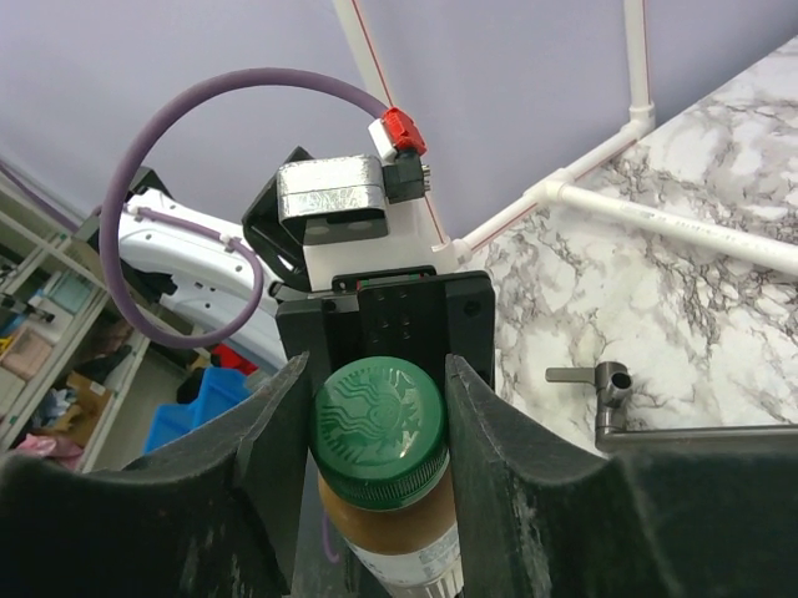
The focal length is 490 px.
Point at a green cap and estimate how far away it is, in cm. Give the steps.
Location: (378, 447)
Edges: (373, 358), (382, 510)
Apparent span = √((382 − 373)² + (510 − 358)²) = 152 px
Physical span ≈ 4.1 cm
Distance from the camera = focal length × physical span / apparent span = 490 × 4.1 / 152 = 13.2 cm
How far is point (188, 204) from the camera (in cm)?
71.7
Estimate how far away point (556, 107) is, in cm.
70.5
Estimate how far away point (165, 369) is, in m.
2.93
